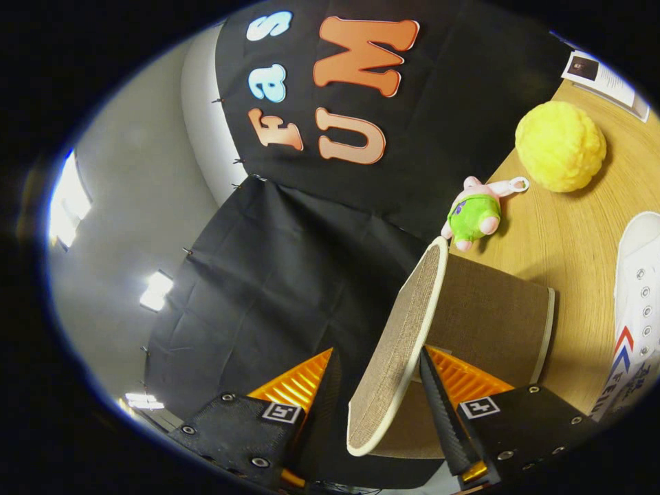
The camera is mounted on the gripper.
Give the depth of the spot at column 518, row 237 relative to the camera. 30.1 cm
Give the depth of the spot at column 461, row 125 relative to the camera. 51.4 cm
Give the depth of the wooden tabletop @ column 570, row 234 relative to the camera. 16.4 cm
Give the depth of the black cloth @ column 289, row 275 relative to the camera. 108.3 cm
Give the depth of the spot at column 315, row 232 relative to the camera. 119.6 cm
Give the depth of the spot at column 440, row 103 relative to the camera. 48.5 cm
